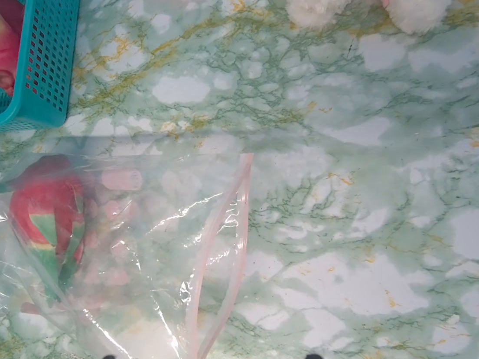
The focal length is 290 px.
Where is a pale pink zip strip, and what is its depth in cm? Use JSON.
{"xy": [200, 351], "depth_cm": 31.1}
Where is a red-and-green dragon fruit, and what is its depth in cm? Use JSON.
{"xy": [47, 196], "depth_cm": 36.0}
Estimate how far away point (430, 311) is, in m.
0.278
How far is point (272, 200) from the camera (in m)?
0.334
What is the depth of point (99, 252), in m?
0.392
